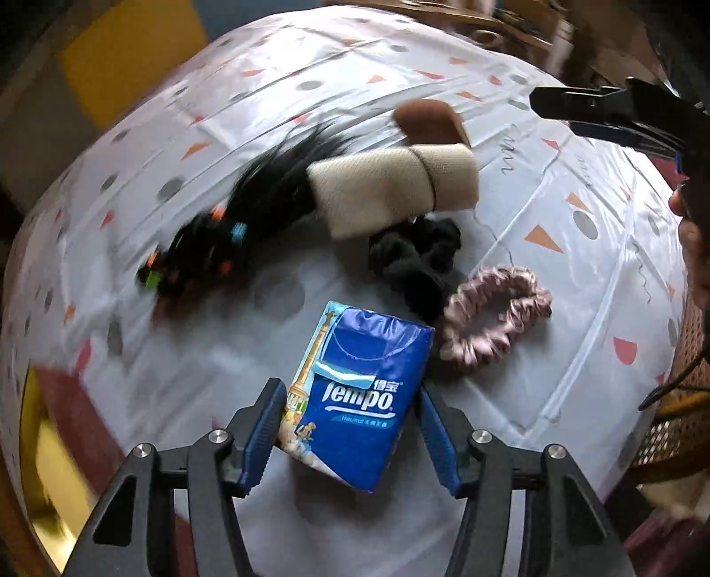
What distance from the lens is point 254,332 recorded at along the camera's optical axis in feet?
0.47

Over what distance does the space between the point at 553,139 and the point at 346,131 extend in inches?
9.40

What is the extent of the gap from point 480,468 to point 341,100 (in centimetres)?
30.4

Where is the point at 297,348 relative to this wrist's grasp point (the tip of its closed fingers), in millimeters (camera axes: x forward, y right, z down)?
(10, -27, -14)

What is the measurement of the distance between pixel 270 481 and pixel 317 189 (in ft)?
0.49

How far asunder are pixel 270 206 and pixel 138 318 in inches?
4.80

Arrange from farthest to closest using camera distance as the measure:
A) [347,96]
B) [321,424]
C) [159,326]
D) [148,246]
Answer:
1. [347,96]
2. [148,246]
3. [159,326]
4. [321,424]

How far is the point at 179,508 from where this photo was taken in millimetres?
111

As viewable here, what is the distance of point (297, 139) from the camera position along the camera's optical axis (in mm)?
198

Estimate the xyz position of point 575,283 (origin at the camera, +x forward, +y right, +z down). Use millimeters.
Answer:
(145, 163, -19)

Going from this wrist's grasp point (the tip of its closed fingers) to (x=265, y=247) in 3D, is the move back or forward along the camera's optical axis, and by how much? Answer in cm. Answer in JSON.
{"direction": "forward", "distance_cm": 3.2}

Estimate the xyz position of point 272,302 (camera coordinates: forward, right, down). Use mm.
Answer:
(151, -43, -4)

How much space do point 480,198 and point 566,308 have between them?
100 mm

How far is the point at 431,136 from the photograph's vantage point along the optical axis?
165 mm

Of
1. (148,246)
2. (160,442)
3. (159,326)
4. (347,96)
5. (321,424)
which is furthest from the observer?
(347,96)

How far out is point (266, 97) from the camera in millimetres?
232

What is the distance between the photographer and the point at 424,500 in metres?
0.11

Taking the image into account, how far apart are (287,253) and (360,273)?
0.05m

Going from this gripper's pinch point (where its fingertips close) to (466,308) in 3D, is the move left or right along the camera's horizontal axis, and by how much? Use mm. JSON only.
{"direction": "right", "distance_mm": 59}

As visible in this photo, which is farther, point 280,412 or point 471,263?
point 471,263

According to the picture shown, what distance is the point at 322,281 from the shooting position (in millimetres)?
154

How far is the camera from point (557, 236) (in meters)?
0.16

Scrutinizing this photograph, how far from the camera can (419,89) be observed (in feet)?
0.73

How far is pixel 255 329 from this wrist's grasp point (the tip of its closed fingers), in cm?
5.9

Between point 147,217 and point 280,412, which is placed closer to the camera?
point 280,412

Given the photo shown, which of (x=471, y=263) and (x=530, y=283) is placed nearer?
(x=530, y=283)

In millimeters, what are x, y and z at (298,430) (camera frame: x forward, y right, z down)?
(92, -19, 45)
